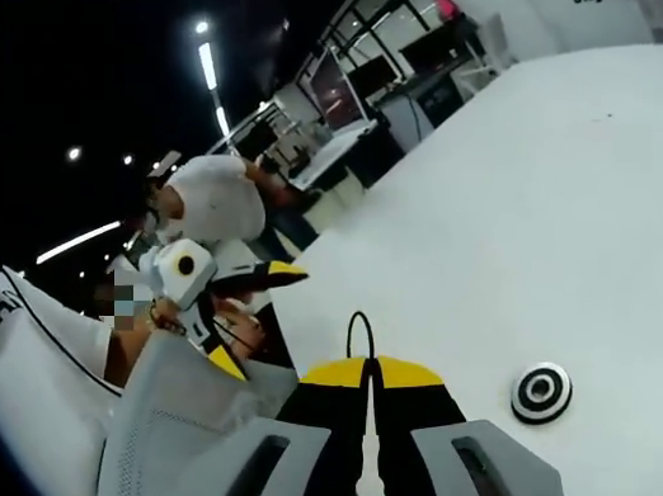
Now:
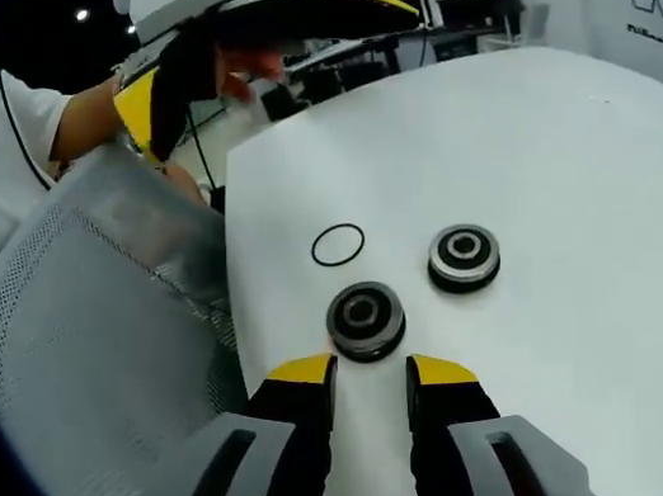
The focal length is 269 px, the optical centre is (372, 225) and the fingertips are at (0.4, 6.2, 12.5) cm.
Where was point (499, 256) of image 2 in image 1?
[571, 383]
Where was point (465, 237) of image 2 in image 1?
[540, 380]
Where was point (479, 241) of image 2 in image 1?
[551, 380]
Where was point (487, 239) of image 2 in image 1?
[557, 373]
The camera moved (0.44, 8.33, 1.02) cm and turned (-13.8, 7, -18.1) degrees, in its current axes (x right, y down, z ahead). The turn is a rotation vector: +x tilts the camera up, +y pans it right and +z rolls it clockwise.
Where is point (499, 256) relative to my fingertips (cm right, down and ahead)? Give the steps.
Same point in image 1: (571, 383)
Lens distortion: too large to triangulate
Depth ≈ 14.4 cm
Right of the camera ≈ 7.4 cm
Down from the camera ≈ 1.9 cm
From the fingertips = (right, down, depth) − fingertips = (7.4, 1.9, 14.4) − (0.4, 6.2, 12.5) = (7.0, -4.3, 1.9) cm
Between the fingers? no
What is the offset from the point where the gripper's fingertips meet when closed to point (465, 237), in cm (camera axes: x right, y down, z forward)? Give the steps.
Same point in image 1: (540, 380)
Lens distortion: too large to triangulate
Depth ≈ 15.1 cm
Right of the camera ≈ 5.5 cm
Down from the camera ≈ 0.7 cm
From the fingertips = (right, down, depth) − fingertips = (5.5, 0.7, 15.1) − (0.4, 6.2, 12.5) = (5.1, -5.5, 2.6) cm
Between the fingers? no
